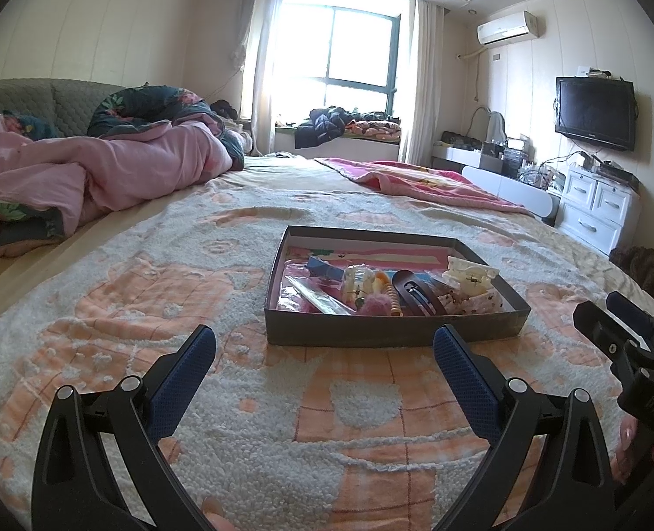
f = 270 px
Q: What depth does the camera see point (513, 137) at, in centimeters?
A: Around 184.4 centimeters.
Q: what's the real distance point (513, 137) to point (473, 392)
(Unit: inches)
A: My estimate is 107.7 inches.
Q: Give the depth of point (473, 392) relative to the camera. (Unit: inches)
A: It's about 2.8 inches away.
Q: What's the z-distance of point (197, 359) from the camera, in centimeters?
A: Estimated at 8.9 centimeters.
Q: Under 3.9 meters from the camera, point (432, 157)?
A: Yes
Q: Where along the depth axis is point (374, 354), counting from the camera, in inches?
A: Roughly 9.3 inches from the viewpoint.
